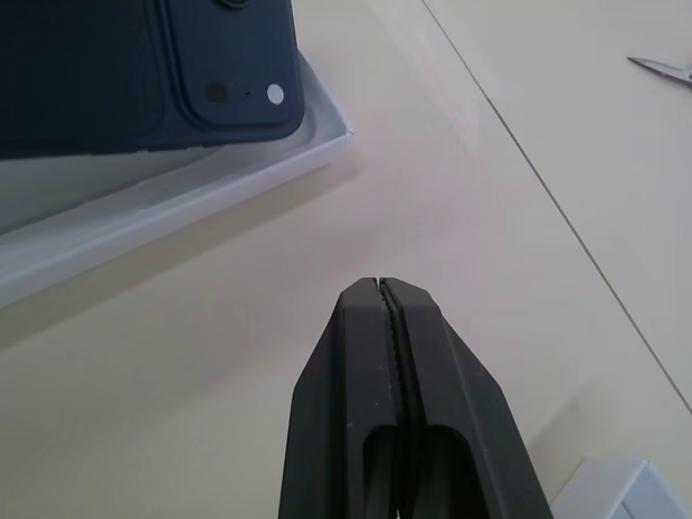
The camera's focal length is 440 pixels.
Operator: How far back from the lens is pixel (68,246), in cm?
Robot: 14.9 centimetres or so.
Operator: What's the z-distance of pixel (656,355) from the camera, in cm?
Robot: Its depth is about 26.8 centimetres.
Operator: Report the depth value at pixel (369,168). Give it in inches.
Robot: Close to 8.9 inches.
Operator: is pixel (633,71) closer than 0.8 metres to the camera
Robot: Yep.
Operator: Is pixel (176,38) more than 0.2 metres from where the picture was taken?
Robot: Nope.
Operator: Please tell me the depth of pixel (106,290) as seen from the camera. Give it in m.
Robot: Maybe 0.158 metres.
